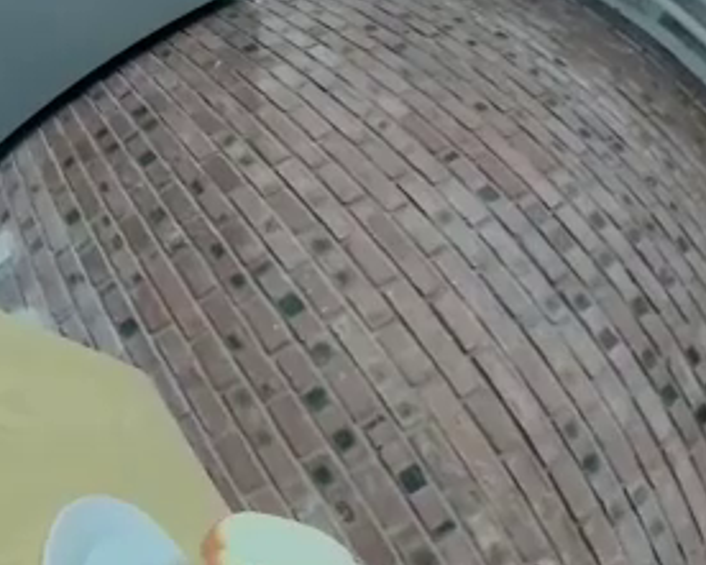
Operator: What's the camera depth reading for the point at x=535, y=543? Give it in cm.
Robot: 58.3 centimeters
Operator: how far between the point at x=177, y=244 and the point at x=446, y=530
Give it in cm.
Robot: 78.6 centimeters
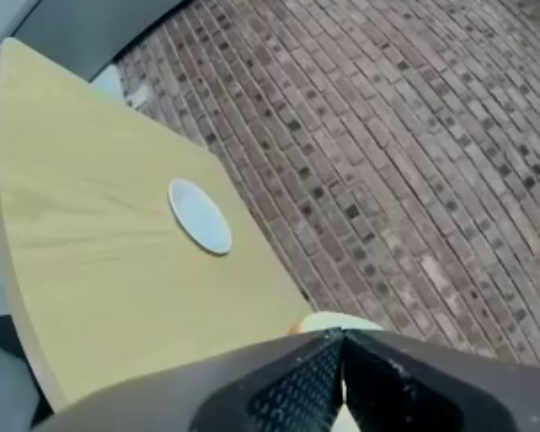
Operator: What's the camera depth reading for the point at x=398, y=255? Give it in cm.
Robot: 81.1 centimeters
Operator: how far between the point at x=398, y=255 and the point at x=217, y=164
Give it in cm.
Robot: 64.7 centimeters
